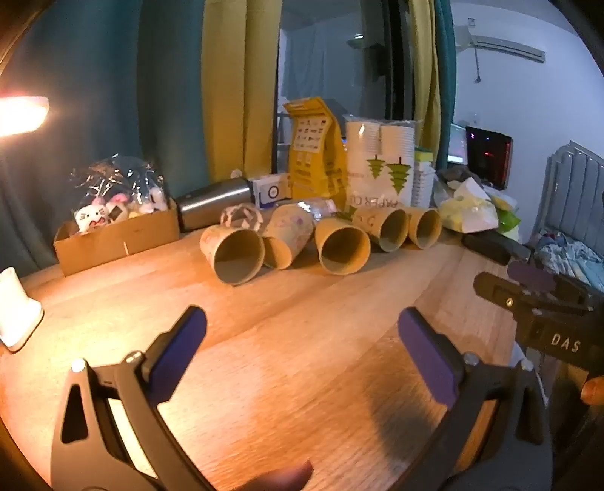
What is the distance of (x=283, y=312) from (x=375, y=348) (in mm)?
103

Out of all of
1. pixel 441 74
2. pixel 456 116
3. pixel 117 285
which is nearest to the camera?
pixel 117 285

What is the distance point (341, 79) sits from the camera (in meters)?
1.17

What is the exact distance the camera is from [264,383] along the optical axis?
163 mm

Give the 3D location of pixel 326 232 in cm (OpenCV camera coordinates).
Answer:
(3.4, -1.7, 29.6)

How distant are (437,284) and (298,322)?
200mm

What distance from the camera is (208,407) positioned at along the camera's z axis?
5.39 inches

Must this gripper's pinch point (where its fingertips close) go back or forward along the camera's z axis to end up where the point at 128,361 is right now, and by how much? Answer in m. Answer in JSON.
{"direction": "back", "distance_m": 0.070}

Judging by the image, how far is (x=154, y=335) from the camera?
194 millimetres

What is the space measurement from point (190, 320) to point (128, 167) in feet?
1.35

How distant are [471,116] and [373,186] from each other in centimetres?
192.8

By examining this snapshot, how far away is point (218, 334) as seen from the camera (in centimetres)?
20.7

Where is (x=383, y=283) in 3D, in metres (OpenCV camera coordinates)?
(0.110, 0.050, 0.289)

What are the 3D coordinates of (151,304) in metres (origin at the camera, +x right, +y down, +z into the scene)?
(-0.181, 0.073, 0.234)

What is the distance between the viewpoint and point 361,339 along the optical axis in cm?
20.7

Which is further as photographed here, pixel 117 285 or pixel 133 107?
pixel 133 107

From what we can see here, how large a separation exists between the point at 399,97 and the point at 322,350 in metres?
1.30

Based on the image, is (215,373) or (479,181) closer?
(215,373)

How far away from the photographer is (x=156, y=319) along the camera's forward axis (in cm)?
21.5

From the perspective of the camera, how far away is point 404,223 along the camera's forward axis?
36.4cm

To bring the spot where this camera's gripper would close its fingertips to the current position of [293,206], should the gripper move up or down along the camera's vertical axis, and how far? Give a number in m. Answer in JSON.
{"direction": "up", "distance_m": 0.093}

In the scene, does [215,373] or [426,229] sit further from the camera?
[426,229]

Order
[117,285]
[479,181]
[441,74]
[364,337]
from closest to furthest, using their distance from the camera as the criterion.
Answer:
1. [364,337]
2. [117,285]
3. [479,181]
4. [441,74]

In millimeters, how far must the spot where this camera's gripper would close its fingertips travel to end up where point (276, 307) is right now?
126

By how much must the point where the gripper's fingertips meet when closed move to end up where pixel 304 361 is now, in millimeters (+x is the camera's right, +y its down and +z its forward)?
(4, 67, 55)

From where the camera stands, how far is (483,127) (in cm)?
132.6

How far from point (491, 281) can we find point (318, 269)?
227 millimetres
